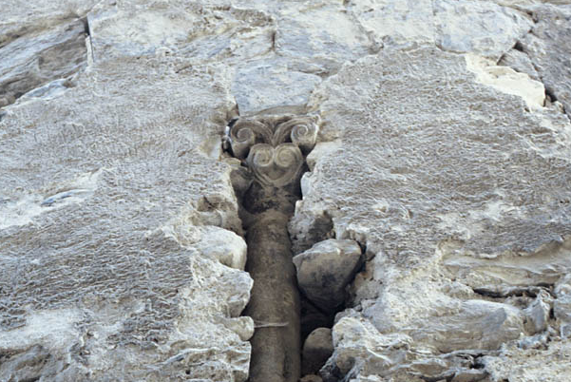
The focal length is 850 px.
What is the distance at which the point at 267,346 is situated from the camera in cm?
211

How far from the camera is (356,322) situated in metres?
1.98

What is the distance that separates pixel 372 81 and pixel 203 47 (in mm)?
641

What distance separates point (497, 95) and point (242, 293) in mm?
1016

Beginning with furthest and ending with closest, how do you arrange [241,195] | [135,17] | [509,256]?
[135,17] → [241,195] → [509,256]

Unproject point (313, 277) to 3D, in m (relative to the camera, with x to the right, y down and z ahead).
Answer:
(0.07, 0.22, 2.18)

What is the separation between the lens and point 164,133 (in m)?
2.54

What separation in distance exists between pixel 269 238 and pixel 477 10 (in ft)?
4.14

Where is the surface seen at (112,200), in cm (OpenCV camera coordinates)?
(-47, 2, 233)

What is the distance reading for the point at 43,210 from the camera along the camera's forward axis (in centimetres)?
233

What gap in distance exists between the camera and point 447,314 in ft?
6.46

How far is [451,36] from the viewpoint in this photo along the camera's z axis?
287cm

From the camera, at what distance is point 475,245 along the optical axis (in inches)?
83.1

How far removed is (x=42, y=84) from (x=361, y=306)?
147cm

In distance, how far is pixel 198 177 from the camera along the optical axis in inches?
93.3

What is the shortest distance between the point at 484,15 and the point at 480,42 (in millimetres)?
220

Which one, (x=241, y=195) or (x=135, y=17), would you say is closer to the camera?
(x=241, y=195)

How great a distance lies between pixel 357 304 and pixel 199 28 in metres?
1.35

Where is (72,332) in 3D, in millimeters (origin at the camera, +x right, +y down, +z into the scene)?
(-493, 327, 1988)

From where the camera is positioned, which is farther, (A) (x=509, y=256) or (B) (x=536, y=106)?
(B) (x=536, y=106)

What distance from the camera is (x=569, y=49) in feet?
9.29

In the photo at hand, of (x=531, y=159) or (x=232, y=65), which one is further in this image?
(x=232, y=65)

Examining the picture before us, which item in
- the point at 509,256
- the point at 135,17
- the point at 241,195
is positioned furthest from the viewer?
the point at 135,17
